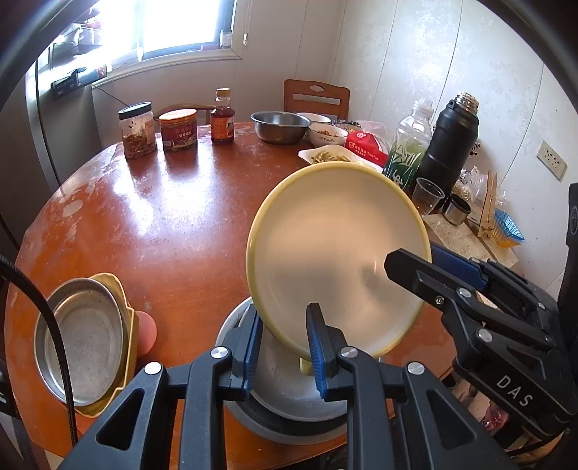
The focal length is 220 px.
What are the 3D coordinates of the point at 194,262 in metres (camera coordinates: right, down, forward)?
(-0.118, 0.013, 0.268)

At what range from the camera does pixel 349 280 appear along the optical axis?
0.144m

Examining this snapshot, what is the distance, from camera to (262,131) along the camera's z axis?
516 millimetres

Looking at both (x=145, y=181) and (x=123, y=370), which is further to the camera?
(x=145, y=181)

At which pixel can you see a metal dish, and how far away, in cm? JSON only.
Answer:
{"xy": [289, 397], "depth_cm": 15.0}

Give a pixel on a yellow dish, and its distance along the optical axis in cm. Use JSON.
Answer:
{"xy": [132, 342], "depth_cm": 14.0}

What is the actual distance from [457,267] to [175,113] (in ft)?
2.079

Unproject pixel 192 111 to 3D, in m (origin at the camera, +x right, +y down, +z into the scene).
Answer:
(-0.244, -0.365, 0.450)

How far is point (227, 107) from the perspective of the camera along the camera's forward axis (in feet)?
1.485

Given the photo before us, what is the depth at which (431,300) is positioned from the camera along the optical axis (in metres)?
0.087

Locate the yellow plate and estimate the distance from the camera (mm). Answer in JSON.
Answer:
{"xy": [335, 253], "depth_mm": 141}

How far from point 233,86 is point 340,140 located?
101.0cm

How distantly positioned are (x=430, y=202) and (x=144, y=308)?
19.43 inches

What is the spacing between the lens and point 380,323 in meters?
0.130

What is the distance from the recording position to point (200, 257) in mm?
274

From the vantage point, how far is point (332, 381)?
6.7cm

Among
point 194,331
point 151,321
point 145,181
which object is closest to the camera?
point 151,321

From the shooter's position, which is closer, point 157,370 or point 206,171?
point 157,370

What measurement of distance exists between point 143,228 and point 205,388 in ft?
1.044

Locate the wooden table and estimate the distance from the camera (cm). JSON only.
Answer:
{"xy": [174, 217], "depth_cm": 31.7}

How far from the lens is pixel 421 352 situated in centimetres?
21.9
